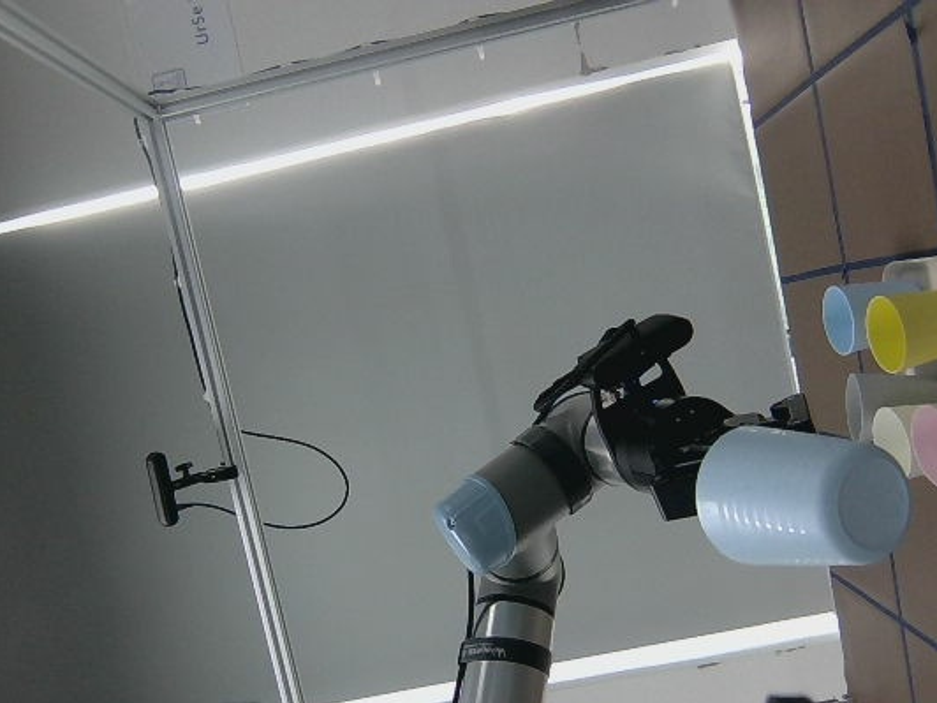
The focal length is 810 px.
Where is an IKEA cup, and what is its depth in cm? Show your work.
Location: (786, 497)
Endpoints: (696, 492), (909, 501)
Size in pixels = √((909 - 696)² + (501 - 492)²) = 213 px
Actual size ≈ 10.3 cm
Distance = focal length × actual size / size in pixels = 810 × 10.3 / 213 = 39.2 cm
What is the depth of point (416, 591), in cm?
260.5
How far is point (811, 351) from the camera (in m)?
1.203
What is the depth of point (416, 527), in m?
2.588
